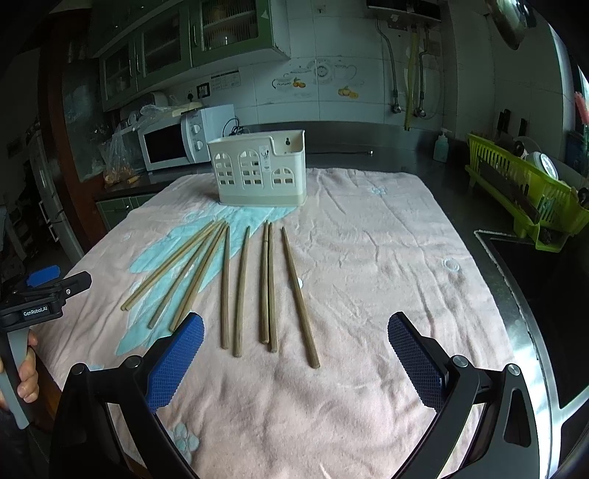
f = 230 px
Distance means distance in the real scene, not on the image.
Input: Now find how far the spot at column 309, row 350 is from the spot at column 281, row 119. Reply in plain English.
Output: Approximately 115.8cm.
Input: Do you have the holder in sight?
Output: yes
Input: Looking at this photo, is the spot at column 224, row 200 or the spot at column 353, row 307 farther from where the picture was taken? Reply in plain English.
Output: The spot at column 224, row 200 sits farther back.
